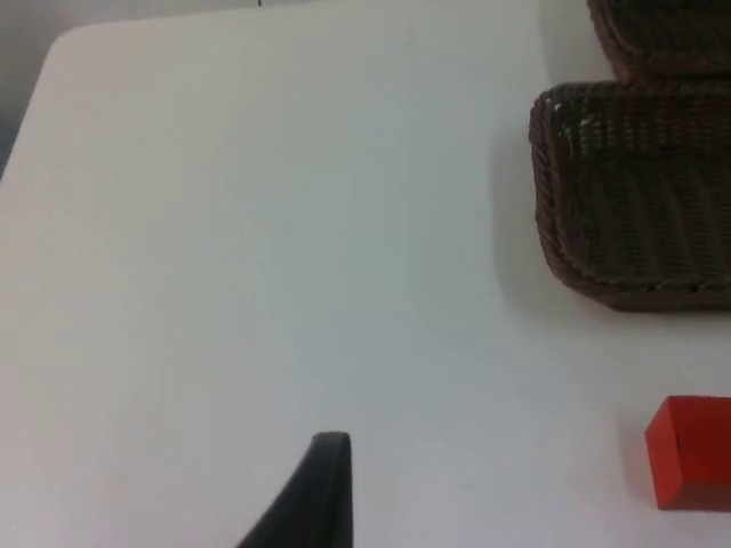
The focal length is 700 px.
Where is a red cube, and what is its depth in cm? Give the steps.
Position in the image: (691, 451)
Edges: (688, 396), (688, 509)
Size in the image = 509 - 396 = 113 px
True size ≈ 6.2 cm
Distance from the camera = focal length · true size / size in the image = 700 · 6.2 / 113 = 38.4 cm
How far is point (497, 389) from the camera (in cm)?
44.6
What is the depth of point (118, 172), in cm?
59.3
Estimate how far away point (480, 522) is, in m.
0.40
